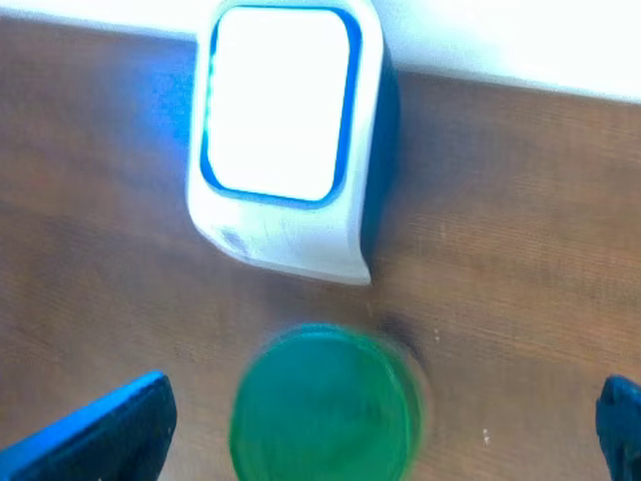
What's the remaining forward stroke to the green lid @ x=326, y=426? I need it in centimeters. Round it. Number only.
3
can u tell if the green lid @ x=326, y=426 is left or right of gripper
left
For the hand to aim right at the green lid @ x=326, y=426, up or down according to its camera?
down
